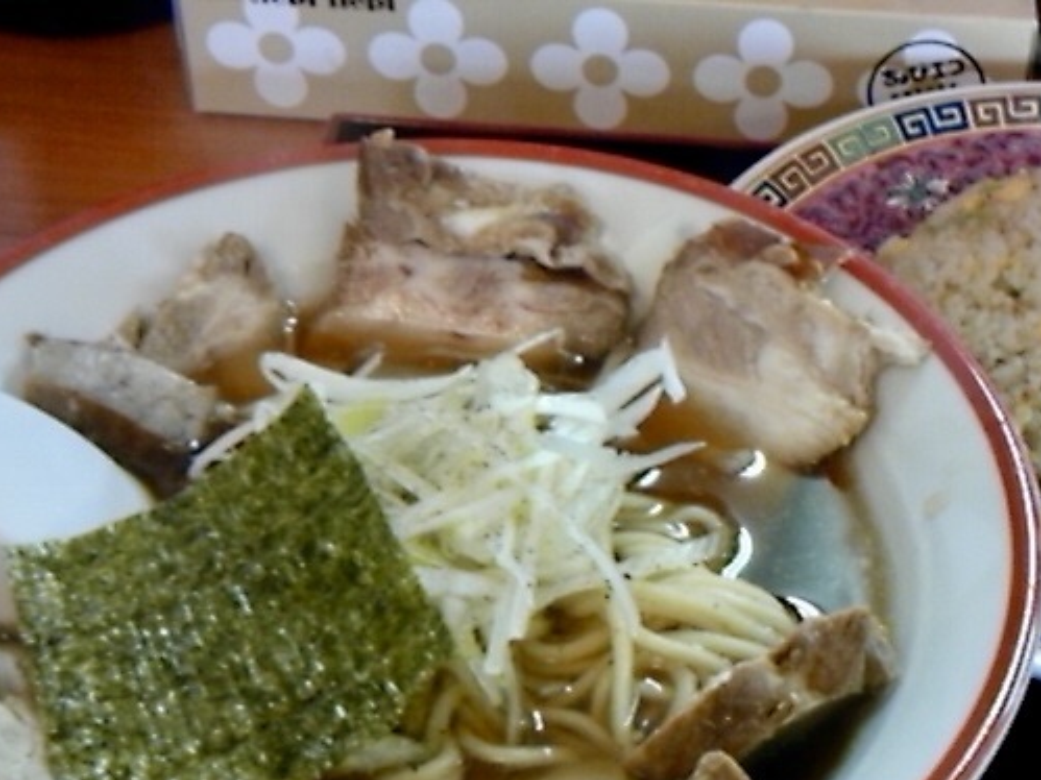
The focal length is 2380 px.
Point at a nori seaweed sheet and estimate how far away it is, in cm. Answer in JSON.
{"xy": [222, 637], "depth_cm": 41.4}
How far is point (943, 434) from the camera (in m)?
0.447
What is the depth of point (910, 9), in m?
0.599
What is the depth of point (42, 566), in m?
0.419
